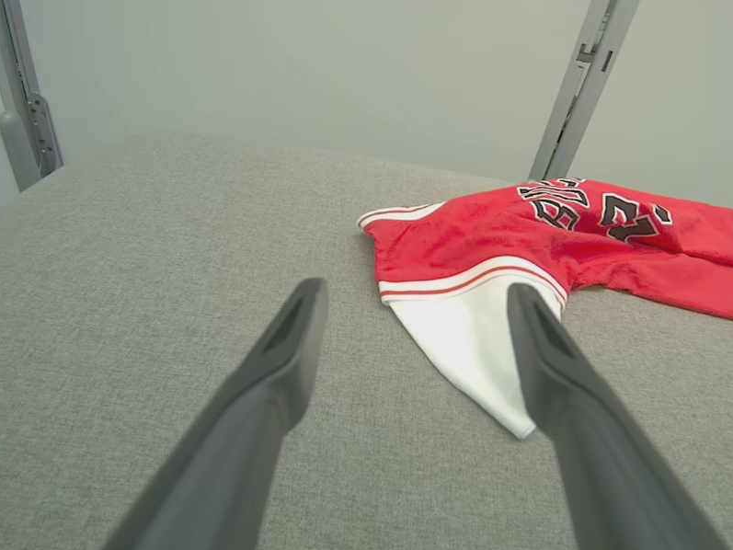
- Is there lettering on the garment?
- Yes, there is lettering on the garment.
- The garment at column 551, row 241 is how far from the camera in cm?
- 33.7 centimetres
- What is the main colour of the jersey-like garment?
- The garment is mainly red.
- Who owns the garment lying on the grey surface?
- Can't tell from the photo.
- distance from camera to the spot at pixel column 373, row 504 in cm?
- 22.0 centimetres
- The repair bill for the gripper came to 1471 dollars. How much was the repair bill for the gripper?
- The repair bill was 1471 dollars.
